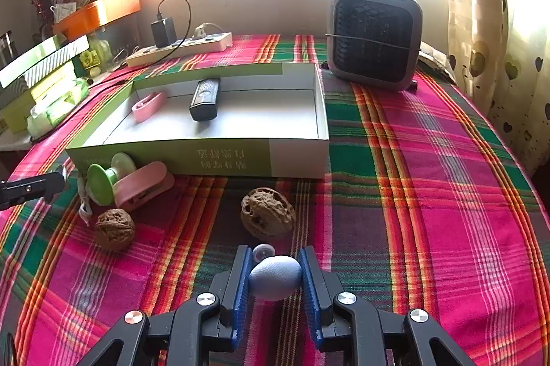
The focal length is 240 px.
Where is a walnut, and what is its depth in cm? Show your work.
Position in the image: (268, 212)
Opposite edges: (249, 232), (284, 197)
Size in the image = sqrt((284 - 249)**2 + (232 - 197)**2) = 49 px
True size ~ 2.8 cm
Depth = focal length * true size / size in the image = 240 * 2.8 / 49 = 13.7 cm
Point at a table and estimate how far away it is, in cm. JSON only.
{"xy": [431, 204], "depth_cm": 14.9}
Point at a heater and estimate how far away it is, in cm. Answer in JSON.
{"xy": [374, 37], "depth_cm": 21.7}
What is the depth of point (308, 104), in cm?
23.6
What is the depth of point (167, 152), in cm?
16.0
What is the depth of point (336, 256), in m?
0.132
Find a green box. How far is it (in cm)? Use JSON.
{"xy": [196, 161], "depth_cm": 16.5}
